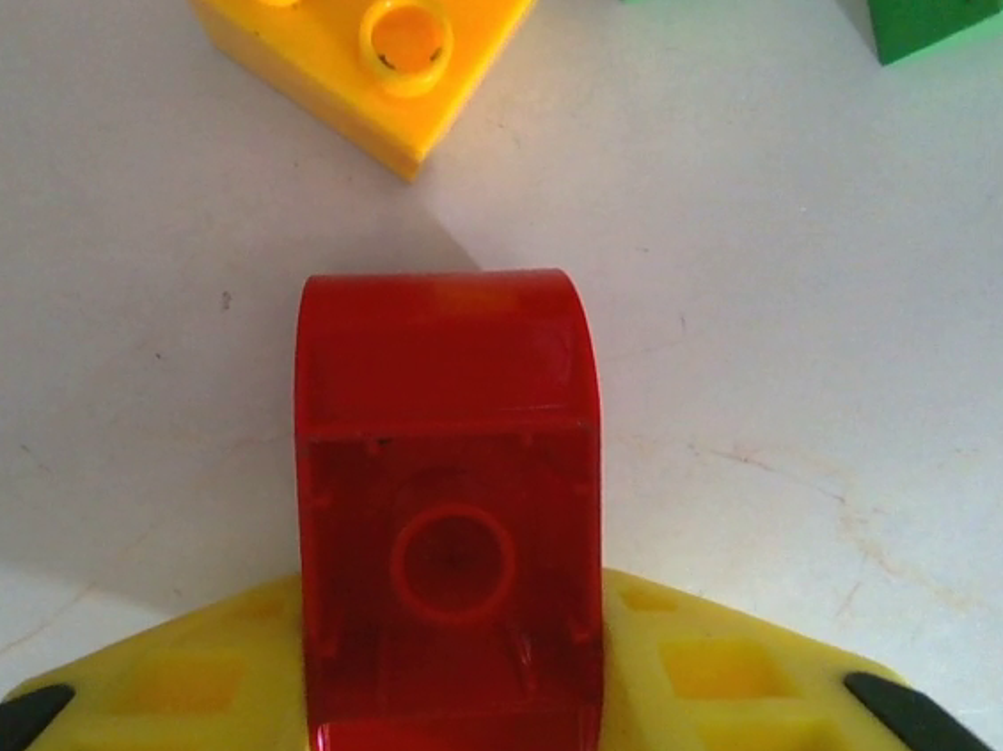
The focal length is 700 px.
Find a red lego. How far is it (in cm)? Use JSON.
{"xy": [448, 510], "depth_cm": 7.2}
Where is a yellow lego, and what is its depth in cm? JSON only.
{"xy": [375, 20], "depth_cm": 6.9}
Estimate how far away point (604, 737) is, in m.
0.077
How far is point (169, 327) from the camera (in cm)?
9.0
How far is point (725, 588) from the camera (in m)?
0.101
